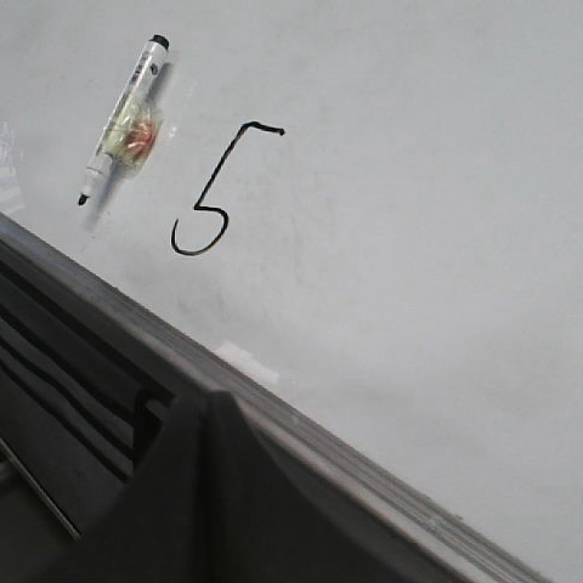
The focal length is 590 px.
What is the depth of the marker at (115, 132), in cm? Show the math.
Physical span ≈ 13.1 cm
Endpoints: (82, 204), (162, 36)
Span in pixels = √((162 - 82)² + (204 - 36)²) = 186 px
Distance = focal length × physical span / span in pixels = 590 × 13.1 / 186 = 41.6 cm
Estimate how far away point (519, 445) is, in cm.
23.6
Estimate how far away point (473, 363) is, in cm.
25.6
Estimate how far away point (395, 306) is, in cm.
28.4
